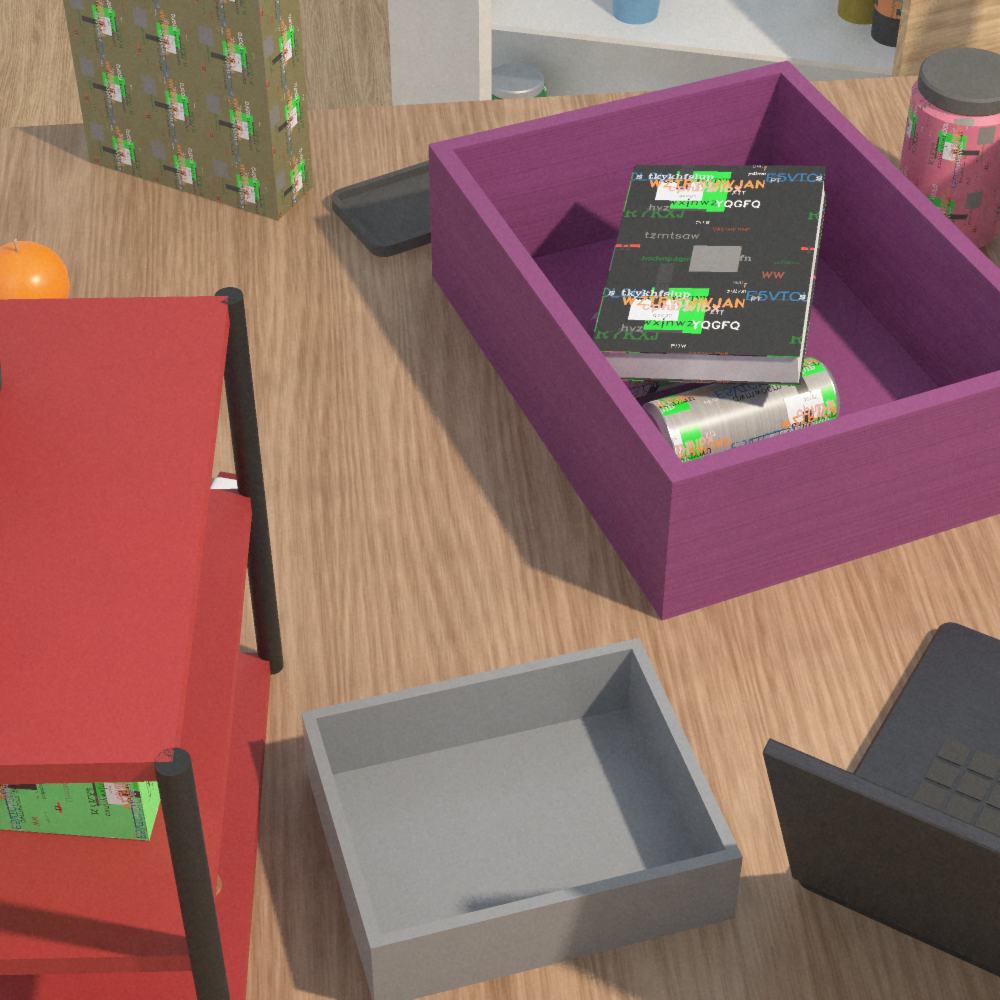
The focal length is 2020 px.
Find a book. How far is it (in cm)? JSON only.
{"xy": [713, 274], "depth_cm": 138.8}
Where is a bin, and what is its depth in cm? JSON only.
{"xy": [516, 820], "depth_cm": 117.2}
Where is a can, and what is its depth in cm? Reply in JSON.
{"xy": [743, 412], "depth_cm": 136.7}
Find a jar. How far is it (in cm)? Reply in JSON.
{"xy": [957, 139], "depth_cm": 150.6}
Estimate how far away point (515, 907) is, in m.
1.063
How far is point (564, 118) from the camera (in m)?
1.505
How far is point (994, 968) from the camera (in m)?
1.090
